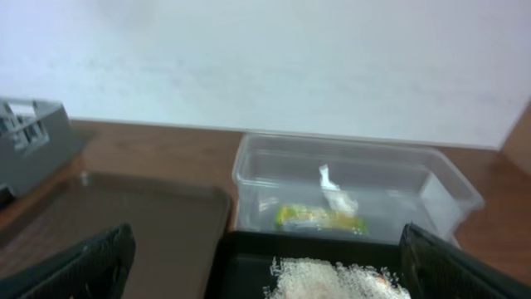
In your own frame, how far and which ways do you need to move to touch the black tray seen at <247, 250>, in centimetres? Reply in plain English.
The arm brings its fingertips to the black tray seen at <247, 250> by translating the gripper 2.2cm left, 20.3cm down and 19.9cm forward.
